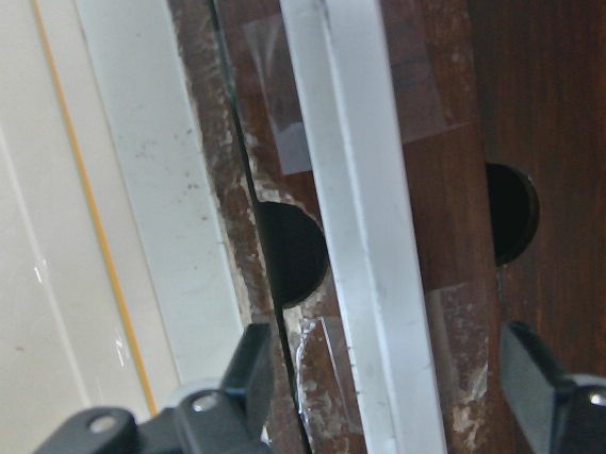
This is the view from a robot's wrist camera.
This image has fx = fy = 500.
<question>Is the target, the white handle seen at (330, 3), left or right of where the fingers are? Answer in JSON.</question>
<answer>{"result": "left"}</answer>
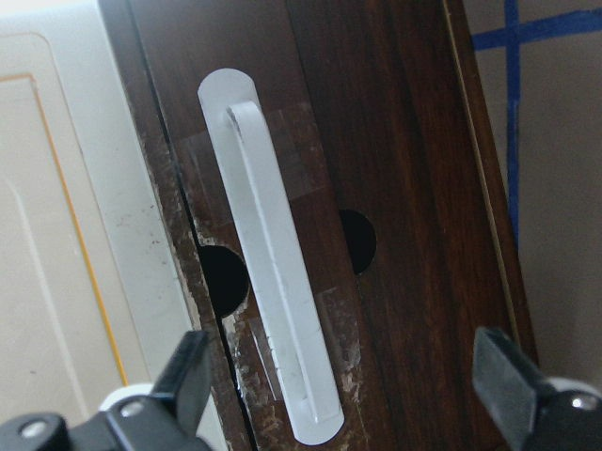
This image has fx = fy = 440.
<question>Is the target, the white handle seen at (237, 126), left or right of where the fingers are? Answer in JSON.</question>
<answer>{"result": "left"}</answer>
